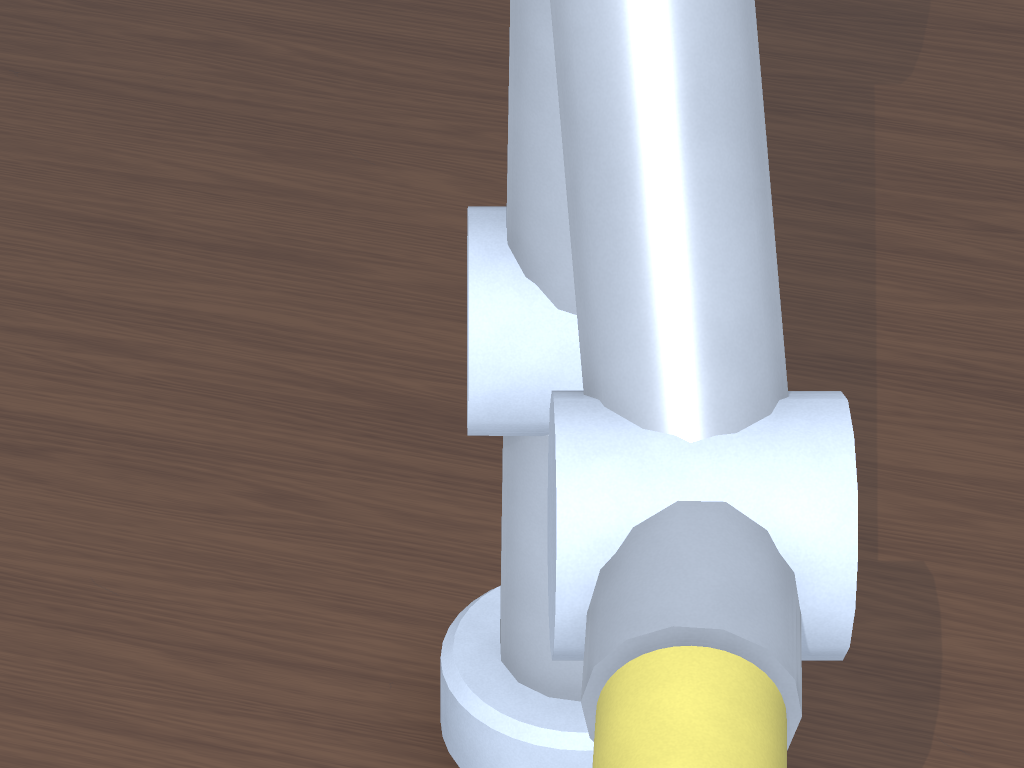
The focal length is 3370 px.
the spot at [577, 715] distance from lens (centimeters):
107.0
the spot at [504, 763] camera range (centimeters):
107.5
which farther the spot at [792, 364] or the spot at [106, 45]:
spot at [106, 45]
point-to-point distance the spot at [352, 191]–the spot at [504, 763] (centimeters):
37.9
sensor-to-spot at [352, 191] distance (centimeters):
139.1
